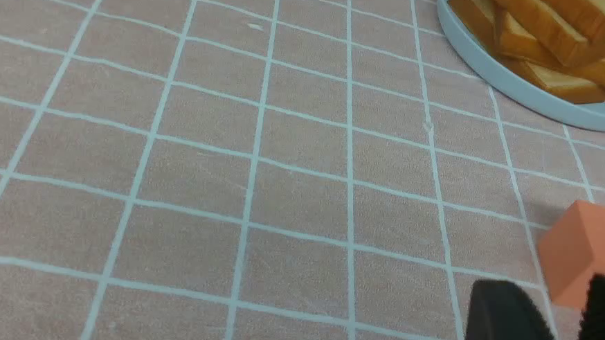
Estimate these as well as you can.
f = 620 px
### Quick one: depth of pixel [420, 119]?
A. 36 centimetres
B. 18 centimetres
A.

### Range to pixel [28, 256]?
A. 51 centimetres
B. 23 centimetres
B.

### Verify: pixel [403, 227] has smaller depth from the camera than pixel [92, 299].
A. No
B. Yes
A.

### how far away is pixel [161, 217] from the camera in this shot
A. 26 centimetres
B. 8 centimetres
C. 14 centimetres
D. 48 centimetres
A.

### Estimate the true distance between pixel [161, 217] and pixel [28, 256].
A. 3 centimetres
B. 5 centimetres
B.

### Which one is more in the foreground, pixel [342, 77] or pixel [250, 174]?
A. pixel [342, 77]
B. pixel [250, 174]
B.

